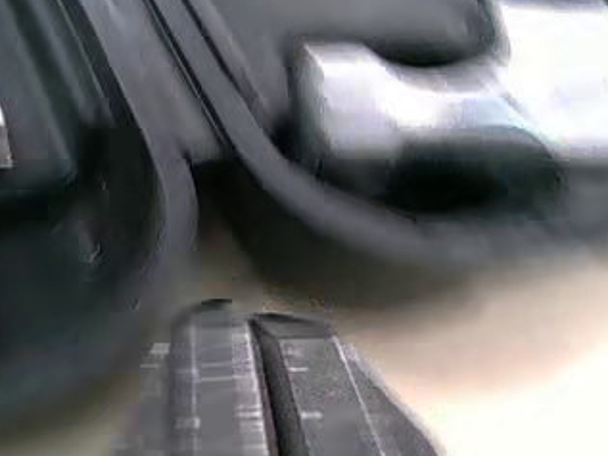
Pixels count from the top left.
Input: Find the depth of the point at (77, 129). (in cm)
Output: Roughly 12.0 cm.
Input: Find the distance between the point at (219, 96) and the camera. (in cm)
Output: Roughly 12.0 cm.
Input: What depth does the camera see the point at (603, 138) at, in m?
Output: Roughly 0.136 m.
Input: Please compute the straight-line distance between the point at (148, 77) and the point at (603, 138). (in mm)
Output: Roughly 76 mm.
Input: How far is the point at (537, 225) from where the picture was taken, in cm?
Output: Roughly 13.4 cm.
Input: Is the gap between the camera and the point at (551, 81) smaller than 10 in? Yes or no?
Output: Yes.
